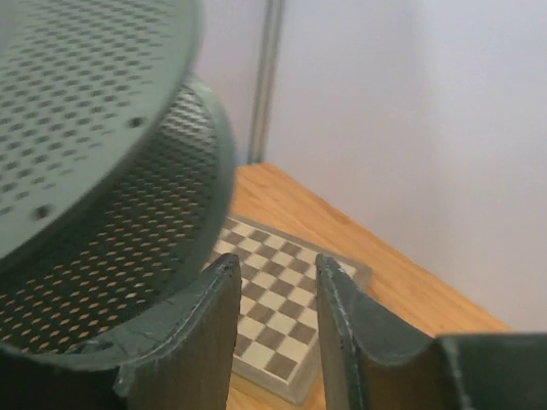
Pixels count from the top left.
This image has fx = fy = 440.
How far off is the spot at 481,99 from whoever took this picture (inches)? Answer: 24.4
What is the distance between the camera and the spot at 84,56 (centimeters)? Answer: 12.6
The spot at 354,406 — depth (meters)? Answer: 0.064
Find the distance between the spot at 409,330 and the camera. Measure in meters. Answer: 0.079
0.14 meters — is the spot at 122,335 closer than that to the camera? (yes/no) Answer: yes
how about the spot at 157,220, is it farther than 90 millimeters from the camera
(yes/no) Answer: yes
